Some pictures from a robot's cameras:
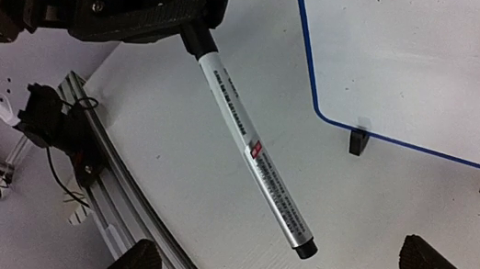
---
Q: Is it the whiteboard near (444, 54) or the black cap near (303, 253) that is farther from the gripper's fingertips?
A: the whiteboard
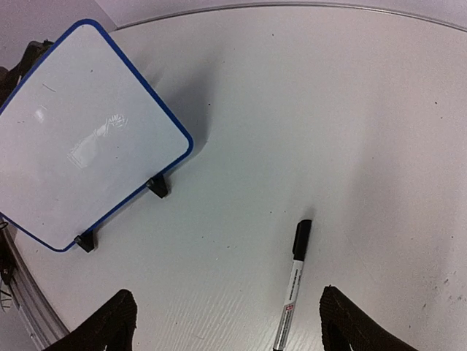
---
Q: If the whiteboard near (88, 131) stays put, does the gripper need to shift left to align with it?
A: yes
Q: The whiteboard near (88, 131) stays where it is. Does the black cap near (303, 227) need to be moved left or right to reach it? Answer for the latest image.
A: left
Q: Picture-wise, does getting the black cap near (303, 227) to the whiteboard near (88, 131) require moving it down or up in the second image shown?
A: up
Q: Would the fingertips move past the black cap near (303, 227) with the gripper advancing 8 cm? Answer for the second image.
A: no
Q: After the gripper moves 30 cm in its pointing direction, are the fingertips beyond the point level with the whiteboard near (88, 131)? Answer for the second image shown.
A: yes
